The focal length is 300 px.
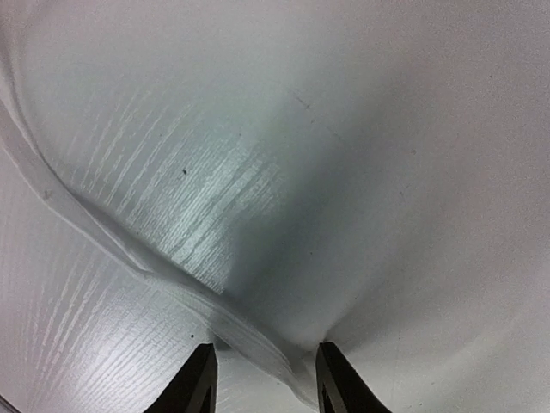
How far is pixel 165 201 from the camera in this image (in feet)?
0.265

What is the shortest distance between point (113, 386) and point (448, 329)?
0.155 meters

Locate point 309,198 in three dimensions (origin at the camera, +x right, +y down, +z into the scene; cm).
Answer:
(1.1, -0.2, 7.8)

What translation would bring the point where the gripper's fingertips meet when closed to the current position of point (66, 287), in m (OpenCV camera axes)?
(-0.080, -0.020, 0.003)

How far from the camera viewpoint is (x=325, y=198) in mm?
78

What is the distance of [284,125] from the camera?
0.072m

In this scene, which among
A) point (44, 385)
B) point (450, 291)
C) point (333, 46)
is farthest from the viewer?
point (44, 385)

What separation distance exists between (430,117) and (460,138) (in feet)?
0.038

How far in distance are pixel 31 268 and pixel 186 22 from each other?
113mm

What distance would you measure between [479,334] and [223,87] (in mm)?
128

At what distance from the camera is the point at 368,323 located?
91mm

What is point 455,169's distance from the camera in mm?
72

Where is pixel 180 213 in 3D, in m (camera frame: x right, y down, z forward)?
(-0.025, 0.002, 0.082)

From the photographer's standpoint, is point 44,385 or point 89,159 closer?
point 89,159

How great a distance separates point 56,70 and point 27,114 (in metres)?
0.020

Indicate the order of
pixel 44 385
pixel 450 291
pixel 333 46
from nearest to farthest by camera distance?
pixel 333 46
pixel 450 291
pixel 44 385

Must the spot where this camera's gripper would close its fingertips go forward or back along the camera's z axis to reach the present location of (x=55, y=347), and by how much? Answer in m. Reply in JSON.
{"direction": "forward", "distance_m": 0.019}

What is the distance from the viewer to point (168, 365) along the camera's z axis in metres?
0.105

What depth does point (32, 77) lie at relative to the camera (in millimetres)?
70

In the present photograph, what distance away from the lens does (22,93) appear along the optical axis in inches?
2.82

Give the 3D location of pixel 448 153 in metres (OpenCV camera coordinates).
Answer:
(0.050, -0.015, 0.071)

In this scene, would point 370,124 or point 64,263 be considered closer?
point 370,124

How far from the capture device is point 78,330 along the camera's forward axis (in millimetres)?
104

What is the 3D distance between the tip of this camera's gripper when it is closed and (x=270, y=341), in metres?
0.006

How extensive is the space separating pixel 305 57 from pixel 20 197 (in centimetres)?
11.0

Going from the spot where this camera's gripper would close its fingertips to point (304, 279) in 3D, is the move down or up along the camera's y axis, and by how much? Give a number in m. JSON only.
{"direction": "up", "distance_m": 0.031}

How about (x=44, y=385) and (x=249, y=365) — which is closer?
(x=249, y=365)
